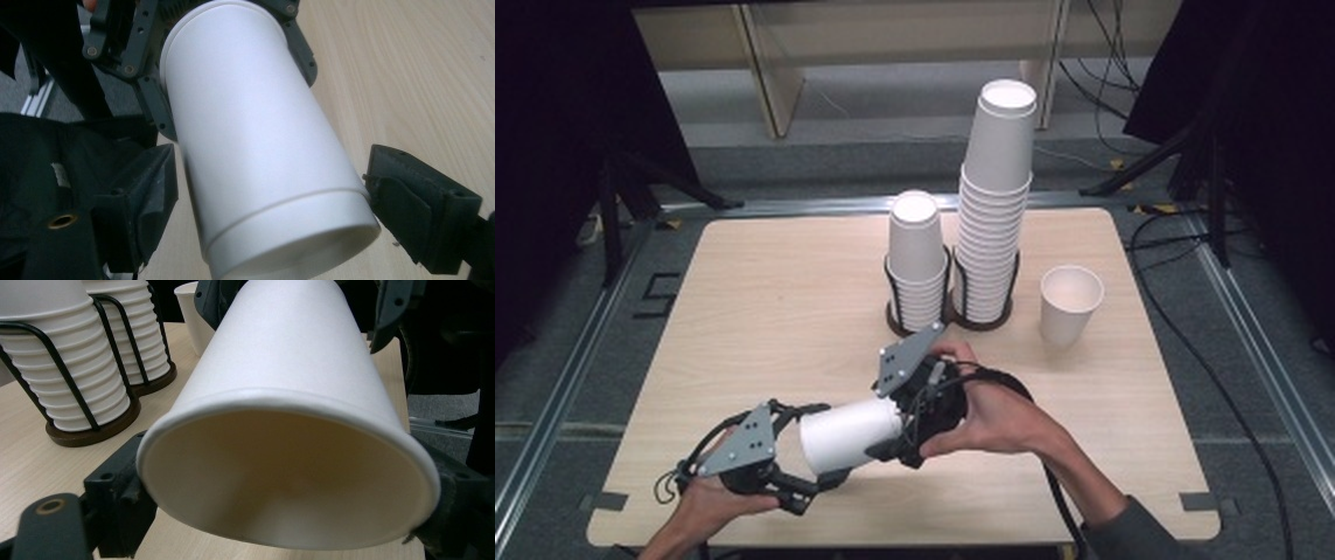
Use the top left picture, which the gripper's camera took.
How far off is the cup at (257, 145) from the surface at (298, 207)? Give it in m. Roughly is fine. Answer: 0.02
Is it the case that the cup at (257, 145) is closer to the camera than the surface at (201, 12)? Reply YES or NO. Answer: YES
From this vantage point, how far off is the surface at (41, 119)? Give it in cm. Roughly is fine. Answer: 35
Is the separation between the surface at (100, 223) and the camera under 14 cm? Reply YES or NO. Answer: YES
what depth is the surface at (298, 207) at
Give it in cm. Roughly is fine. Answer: 6
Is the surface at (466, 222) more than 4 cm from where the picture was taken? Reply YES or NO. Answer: YES
